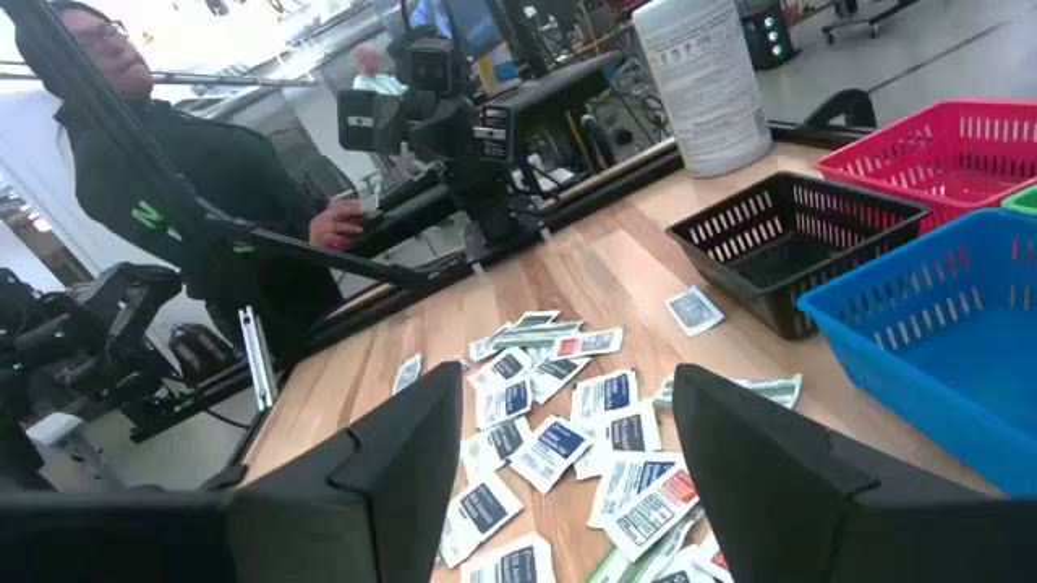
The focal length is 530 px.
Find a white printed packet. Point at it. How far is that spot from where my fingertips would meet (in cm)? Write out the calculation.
Where the fingertips would meet: at (568, 383), depth ≈ 10.9 cm
White printed packet: at (548, 452), depth ≈ 34.4 cm
Forward = object depth - fingertip depth = 34.4 - 10.9 = 23.5 cm
Right of the fingertips ≈ 1.0 cm
Down from the fingertips ≈ 8.6 cm
Straight-line distance = sqrt(forward^2 + right^2 + down^2) = sqrt(23.5^2 + 1.0^2 + 8.6^2) = 25.0 cm
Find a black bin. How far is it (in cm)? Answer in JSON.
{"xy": [801, 227], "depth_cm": 42.4}
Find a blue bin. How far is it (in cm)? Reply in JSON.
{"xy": [924, 316], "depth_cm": 28.8}
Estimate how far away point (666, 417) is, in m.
0.325
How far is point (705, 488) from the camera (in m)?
0.092
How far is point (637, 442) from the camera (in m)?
0.317
